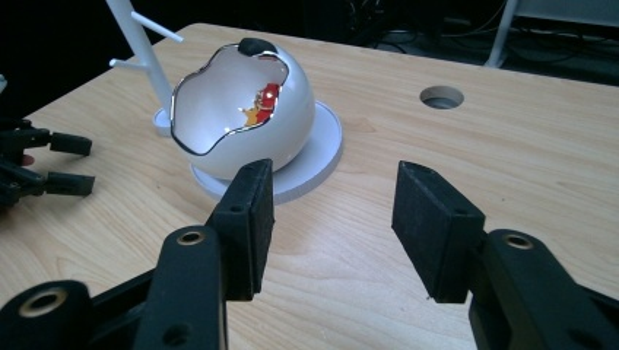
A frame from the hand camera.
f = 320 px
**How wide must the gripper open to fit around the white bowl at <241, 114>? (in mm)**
It measures about 120 mm.

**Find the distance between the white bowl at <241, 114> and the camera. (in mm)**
It's 348 mm away.

